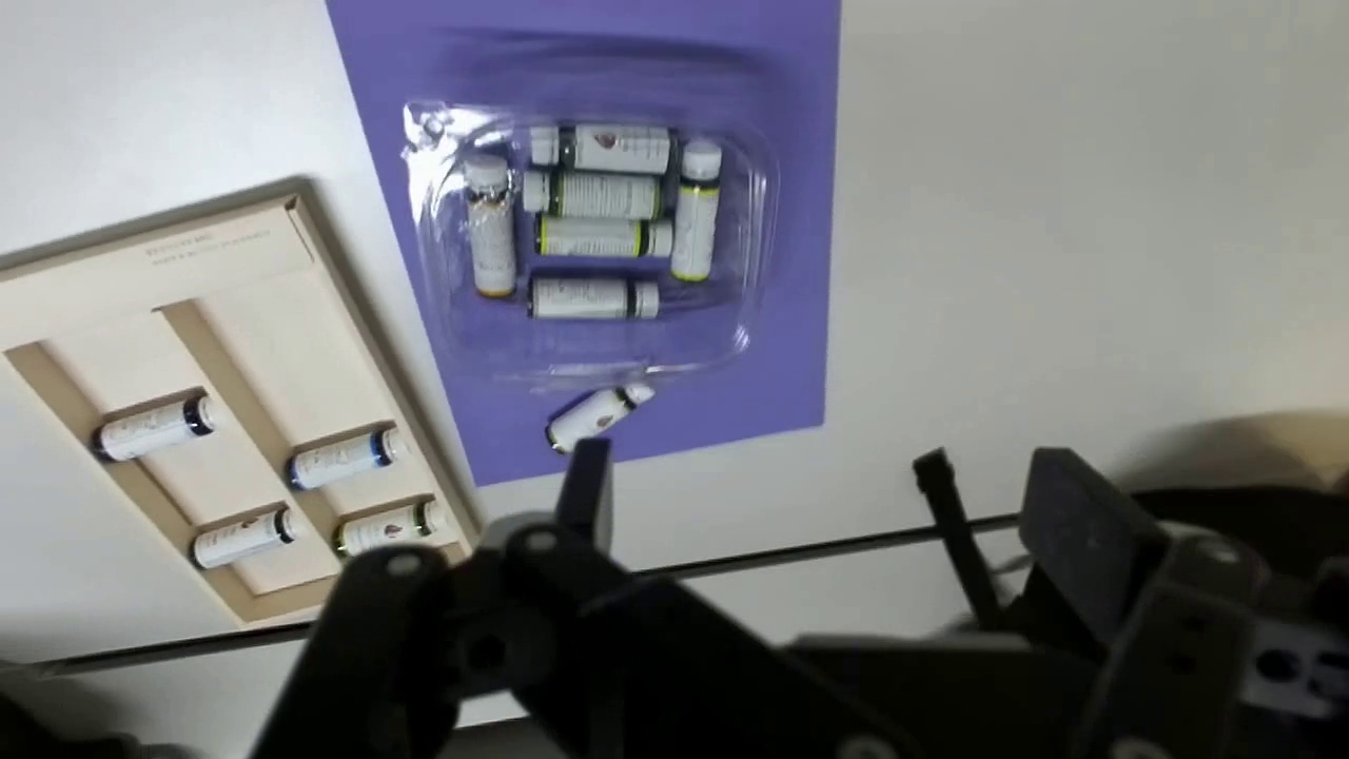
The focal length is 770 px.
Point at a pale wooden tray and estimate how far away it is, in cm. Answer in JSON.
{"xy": [156, 317], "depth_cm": 42.3}
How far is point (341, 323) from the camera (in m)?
0.46
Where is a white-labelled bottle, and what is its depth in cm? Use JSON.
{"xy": [700, 167], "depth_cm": 41.6}
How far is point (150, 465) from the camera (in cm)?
48.9
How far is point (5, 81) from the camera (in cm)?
36.2
